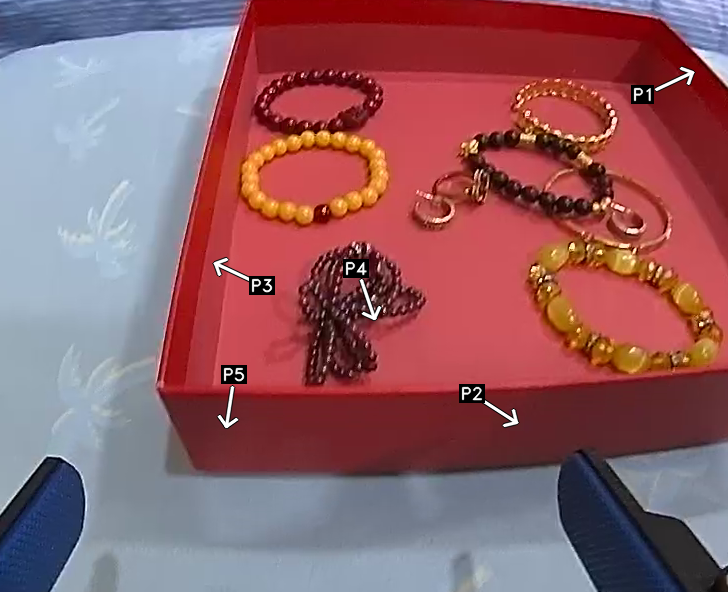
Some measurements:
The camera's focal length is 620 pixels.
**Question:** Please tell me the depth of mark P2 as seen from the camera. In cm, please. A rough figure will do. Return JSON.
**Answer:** {"result_cm": 16}

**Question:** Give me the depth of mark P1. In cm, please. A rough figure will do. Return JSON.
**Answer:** {"result_cm": 28}

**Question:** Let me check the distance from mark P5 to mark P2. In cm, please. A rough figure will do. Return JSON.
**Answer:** {"result_cm": 7}

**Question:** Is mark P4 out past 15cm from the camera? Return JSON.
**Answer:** {"result": true}

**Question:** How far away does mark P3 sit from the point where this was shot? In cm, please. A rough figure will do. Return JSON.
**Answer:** {"result_cm": 21}

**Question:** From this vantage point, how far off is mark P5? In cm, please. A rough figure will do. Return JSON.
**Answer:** {"result_cm": 15}

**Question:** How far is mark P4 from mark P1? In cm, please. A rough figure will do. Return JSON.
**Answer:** {"result_cm": 22}

